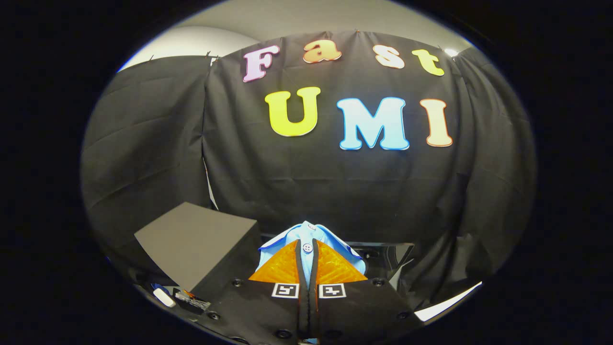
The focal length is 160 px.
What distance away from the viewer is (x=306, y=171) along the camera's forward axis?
0.868m

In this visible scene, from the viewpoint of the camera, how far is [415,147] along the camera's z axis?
25.45 inches

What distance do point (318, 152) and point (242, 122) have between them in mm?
522

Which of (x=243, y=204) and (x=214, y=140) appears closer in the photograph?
(x=214, y=140)

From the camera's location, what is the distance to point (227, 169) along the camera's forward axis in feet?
3.031

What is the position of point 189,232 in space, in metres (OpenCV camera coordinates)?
(-0.355, 0.178, 0.333)

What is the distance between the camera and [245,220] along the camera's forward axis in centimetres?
41.7

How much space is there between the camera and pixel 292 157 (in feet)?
2.842

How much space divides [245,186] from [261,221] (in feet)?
0.961

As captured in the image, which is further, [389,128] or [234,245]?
[389,128]

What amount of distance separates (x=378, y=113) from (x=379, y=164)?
29.4cm

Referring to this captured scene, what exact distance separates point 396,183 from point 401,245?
0.533 meters

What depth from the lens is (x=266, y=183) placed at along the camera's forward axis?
0.935 m

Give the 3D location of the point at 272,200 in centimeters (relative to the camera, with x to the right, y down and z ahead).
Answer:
(-24.2, 15.4, 96.0)

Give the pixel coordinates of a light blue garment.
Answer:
[306, 235]

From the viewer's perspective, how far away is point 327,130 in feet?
2.550

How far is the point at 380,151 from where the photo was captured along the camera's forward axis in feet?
2.344

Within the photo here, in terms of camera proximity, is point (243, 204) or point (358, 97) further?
point (243, 204)
